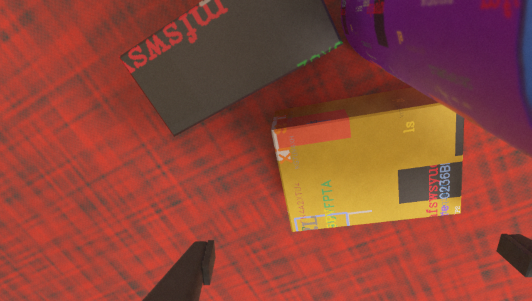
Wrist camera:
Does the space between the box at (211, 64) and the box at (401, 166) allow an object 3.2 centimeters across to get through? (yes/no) no
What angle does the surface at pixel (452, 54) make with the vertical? about 0°
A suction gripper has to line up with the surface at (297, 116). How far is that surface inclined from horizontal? about 90°
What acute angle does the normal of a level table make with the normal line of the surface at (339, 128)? about 0°
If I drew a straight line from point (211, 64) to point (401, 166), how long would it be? about 9.4 centimeters
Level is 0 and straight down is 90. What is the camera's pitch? about 66°
